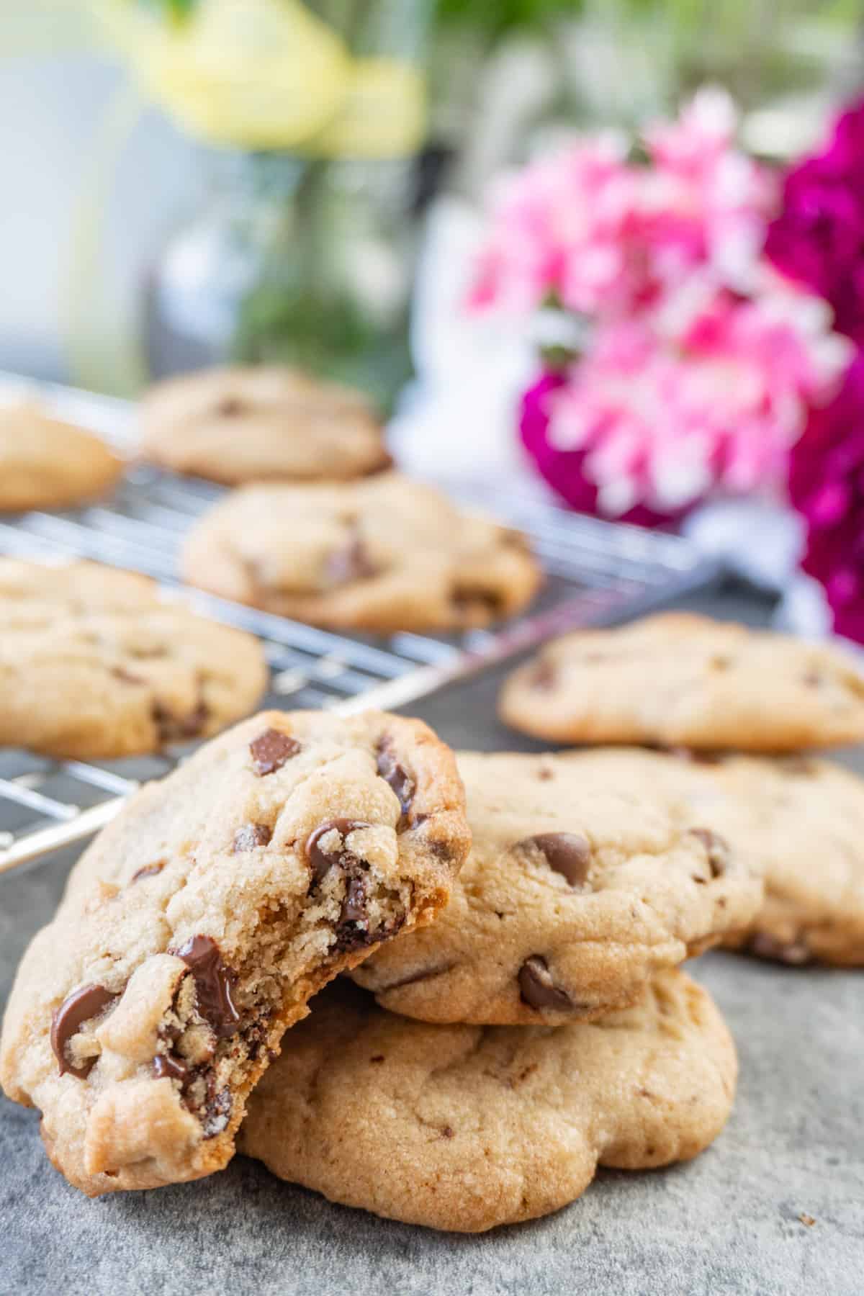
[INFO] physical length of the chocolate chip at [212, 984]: 1.5 cm
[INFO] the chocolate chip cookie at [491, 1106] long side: 7.9 cm
